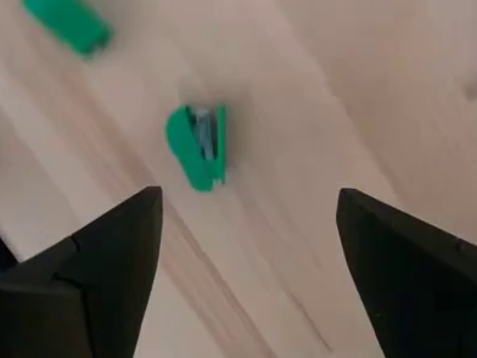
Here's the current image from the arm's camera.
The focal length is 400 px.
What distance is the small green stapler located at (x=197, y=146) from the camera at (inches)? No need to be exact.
7 in
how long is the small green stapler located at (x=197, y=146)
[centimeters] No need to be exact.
4 cm
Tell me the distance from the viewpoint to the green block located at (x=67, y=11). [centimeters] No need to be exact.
17 cm
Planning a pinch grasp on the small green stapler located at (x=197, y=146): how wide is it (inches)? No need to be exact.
1 in
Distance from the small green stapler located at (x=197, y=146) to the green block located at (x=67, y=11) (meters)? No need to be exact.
0.08 m
